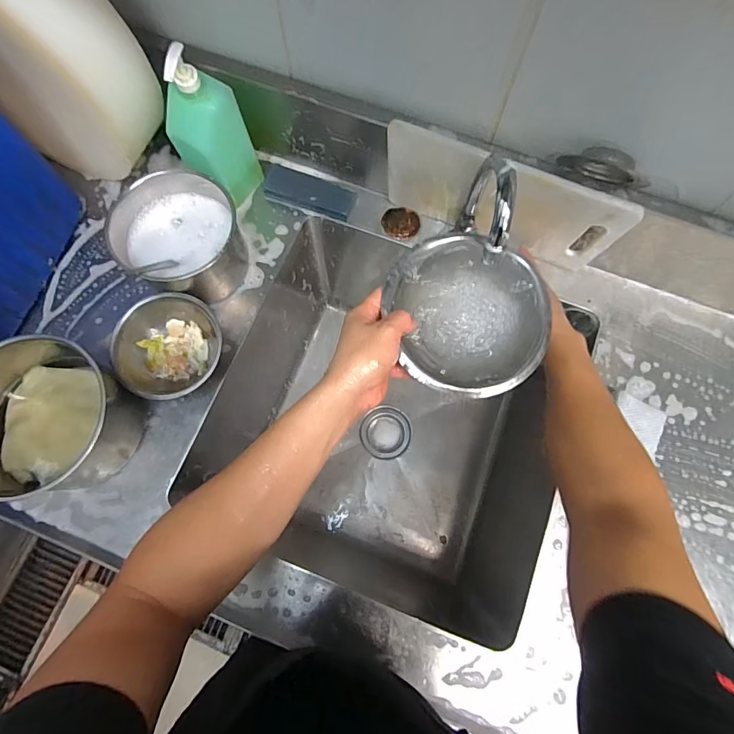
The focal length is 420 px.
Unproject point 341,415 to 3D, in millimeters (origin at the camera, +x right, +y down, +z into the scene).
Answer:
(-23, 43, 380)

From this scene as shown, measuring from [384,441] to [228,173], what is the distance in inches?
25.68

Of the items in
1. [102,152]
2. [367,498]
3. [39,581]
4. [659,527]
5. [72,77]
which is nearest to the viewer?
[659,527]

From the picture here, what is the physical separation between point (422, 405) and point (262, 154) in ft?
2.021

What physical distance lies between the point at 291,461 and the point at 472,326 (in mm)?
223

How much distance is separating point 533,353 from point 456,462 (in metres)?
0.592

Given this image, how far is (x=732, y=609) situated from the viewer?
558mm

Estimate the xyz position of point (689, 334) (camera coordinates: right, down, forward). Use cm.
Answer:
(51.2, -5.2, 67.0)

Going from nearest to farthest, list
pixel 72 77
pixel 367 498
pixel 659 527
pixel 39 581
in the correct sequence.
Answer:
pixel 659 527 → pixel 72 77 → pixel 367 498 → pixel 39 581

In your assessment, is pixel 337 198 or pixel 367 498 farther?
pixel 367 498

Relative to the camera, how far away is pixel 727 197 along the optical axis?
0.532m

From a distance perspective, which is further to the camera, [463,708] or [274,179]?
[274,179]

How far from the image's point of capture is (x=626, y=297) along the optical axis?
68.1 centimetres

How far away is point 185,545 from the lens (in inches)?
13.35

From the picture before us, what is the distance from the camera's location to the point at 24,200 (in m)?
0.598

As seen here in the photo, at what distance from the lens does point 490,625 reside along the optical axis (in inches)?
24.85

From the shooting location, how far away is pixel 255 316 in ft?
2.232

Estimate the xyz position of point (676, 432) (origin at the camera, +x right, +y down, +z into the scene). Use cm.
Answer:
(46.2, 9.7, 62.8)

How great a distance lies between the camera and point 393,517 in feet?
3.055

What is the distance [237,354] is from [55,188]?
0.374m

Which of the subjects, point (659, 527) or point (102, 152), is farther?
point (102, 152)

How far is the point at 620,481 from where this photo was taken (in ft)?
1.266

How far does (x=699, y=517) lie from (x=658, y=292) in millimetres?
346
